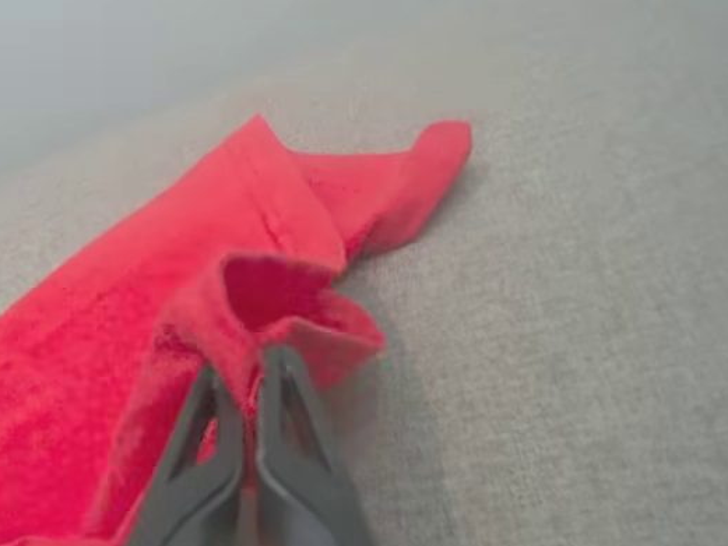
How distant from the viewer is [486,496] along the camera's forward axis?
15.5cm

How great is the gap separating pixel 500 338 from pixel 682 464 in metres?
0.050

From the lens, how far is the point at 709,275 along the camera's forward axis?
181 mm

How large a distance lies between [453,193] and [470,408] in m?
0.085

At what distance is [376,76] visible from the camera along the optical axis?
0.327 m

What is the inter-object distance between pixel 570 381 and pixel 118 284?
0.437 feet

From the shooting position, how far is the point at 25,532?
0.175m

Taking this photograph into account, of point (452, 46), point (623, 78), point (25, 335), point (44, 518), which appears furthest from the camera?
point (452, 46)

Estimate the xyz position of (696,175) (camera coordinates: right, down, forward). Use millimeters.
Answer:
(89, -26, 208)

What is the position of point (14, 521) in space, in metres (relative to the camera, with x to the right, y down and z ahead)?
(-0.097, 0.070, 0.177)

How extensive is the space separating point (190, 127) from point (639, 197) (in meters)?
0.236

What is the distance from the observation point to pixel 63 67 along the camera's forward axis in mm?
689

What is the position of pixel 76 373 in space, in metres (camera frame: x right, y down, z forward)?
(-0.088, 0.031, 0.199)

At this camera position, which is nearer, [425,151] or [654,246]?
[654,246]

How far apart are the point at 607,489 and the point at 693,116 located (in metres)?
0.128

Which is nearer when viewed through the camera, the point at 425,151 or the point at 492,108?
the point at 425,151

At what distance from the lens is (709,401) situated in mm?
158

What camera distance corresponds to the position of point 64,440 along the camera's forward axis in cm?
18.7

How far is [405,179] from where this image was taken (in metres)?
0.223

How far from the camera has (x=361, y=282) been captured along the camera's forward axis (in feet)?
0.709

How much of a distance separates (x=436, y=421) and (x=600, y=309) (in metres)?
0.049

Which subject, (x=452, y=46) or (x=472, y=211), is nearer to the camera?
(x=472, y=211)

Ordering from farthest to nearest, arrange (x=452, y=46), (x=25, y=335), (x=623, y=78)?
(x=452, y=46) → (x=623, y=78) → (x=25, y=335)
